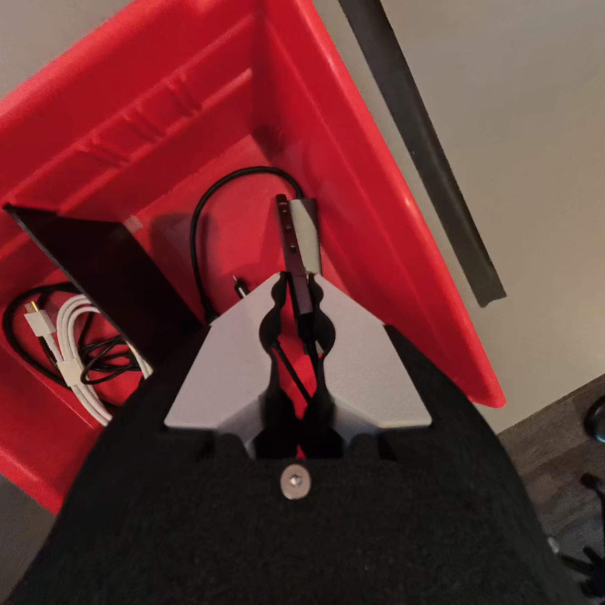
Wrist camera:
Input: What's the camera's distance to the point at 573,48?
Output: Looks like 186mm.
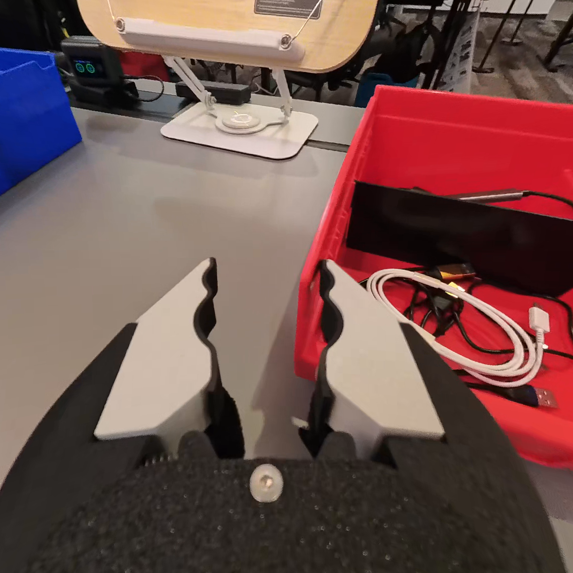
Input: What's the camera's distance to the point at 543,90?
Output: Looks like 2643mm.
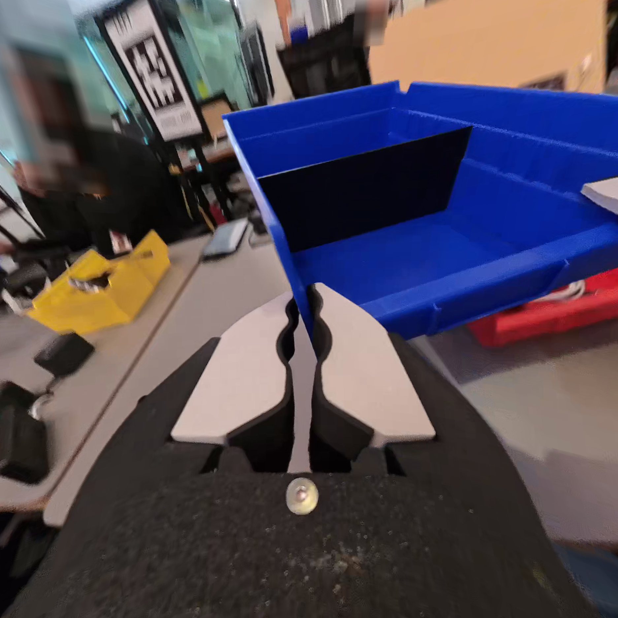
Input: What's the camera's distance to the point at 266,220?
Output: Looks like 120mm.
